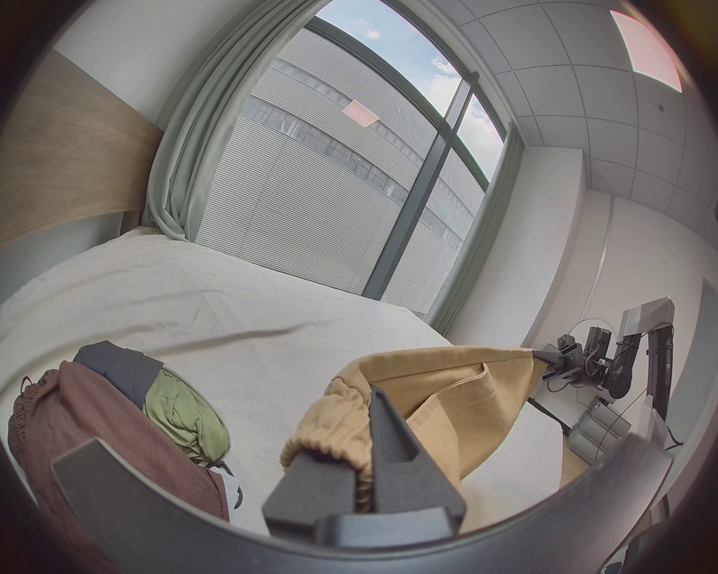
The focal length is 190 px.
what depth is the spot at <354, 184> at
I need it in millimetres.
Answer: 1227
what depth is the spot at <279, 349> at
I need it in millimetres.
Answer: 459
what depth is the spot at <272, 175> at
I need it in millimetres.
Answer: 963
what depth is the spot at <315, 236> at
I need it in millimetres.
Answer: 1241
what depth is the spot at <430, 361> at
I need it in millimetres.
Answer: 108
